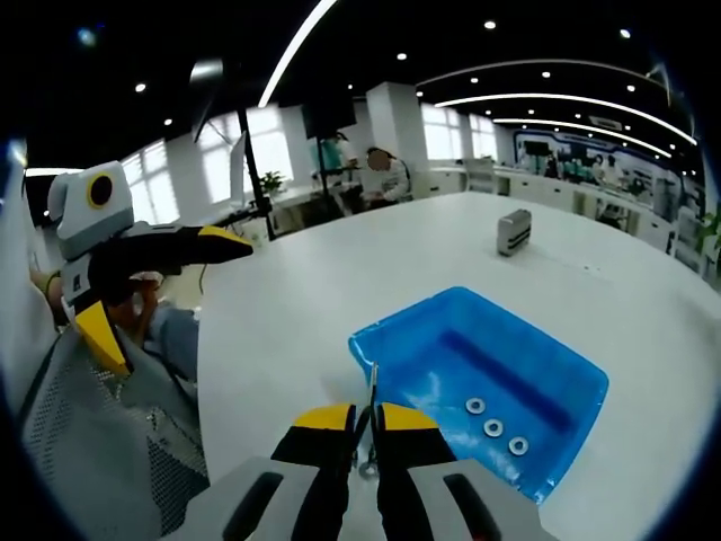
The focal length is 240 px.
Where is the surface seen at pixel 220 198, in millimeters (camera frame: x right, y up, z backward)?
(-2443, 1535, -3311)

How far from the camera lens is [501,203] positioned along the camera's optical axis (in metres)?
0.760

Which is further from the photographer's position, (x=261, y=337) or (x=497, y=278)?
(x=497, y=278)

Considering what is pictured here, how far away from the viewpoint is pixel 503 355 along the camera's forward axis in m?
0.174

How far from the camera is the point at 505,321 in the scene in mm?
167

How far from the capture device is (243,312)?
328 mm

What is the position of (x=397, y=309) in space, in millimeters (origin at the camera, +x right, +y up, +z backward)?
(40, -25, -285)

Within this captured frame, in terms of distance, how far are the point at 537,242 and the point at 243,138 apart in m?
0.843

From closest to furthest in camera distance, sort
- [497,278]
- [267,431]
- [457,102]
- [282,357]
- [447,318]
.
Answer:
1. [267,431]
2. [447,318]
3. [282,357]
4. [497,278]
5. [457,102]

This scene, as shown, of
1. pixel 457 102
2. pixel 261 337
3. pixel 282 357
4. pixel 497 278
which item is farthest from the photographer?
pixel 457 102

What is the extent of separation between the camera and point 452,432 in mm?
140

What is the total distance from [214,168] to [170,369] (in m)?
4.244

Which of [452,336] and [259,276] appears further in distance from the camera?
[259,276]

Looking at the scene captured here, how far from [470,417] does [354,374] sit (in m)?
0.109

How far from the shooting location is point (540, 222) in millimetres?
532

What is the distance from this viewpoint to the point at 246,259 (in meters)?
0.549

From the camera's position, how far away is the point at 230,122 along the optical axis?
9.382ft

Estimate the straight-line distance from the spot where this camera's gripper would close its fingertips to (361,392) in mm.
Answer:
69

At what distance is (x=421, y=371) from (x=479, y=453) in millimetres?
90

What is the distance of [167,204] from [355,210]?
3336mm

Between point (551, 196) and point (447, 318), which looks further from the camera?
point (551, 196)

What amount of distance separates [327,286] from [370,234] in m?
0.244

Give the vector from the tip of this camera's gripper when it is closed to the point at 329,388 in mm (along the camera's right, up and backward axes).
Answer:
(-34, -26, -71)

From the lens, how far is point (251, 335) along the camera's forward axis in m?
0.276

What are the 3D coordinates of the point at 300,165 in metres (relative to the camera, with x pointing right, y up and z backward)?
(-1.171, 2.287, -3.857)

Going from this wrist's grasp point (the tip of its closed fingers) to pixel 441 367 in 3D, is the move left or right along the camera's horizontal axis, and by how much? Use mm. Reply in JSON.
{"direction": "right", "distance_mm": 64}

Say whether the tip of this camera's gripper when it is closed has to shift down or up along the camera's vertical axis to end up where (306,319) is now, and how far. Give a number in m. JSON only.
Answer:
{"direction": "up", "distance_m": 0.023}
